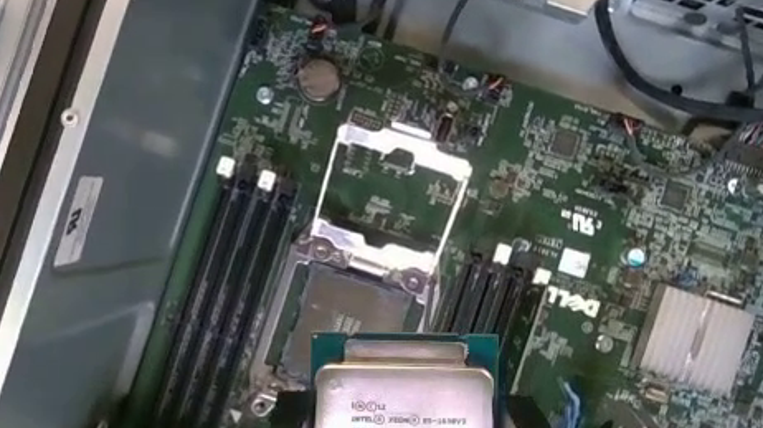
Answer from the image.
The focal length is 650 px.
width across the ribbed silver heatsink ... 1.8 inches
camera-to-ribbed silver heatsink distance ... 11.9 inches
